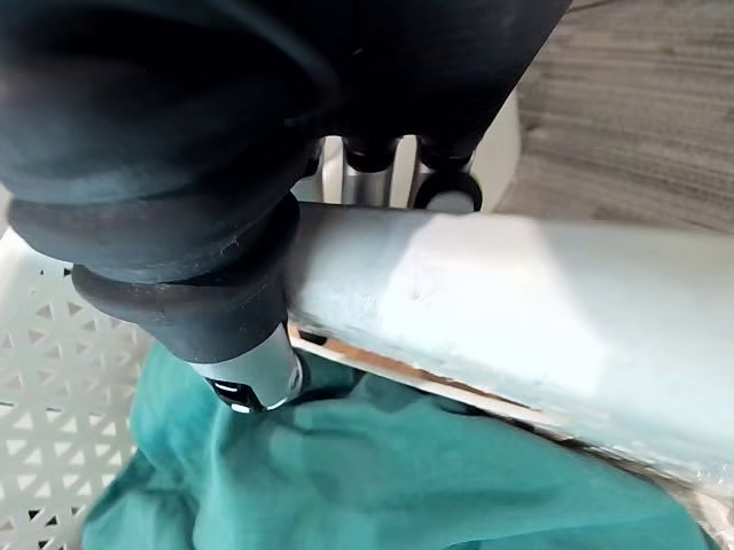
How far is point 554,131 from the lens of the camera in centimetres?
64.5

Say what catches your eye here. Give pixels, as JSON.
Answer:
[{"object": "teal garment", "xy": [377, 470]}]

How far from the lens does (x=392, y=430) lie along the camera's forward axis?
12.7cm

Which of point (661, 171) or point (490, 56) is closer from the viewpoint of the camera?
point (490, 56)

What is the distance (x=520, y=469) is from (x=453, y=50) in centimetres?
12.0

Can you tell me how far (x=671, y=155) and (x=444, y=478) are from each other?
64.9 cm

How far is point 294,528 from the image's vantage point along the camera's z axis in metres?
0.122

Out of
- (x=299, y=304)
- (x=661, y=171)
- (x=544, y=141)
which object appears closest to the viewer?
(x=299, y=304)

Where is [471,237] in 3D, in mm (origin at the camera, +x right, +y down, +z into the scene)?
(23, -10, 69)

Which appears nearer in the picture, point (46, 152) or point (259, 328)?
point (46, 152)

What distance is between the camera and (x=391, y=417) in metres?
0.128

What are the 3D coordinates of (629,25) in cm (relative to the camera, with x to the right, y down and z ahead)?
(48.8, -47.1, 60.2)

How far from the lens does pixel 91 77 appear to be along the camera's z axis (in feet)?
0.093

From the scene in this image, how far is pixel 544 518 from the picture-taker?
0.107 m

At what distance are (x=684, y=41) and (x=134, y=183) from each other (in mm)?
837

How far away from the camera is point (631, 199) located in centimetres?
53.1

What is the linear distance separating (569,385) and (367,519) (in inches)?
3.73

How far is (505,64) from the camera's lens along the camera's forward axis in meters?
0.062
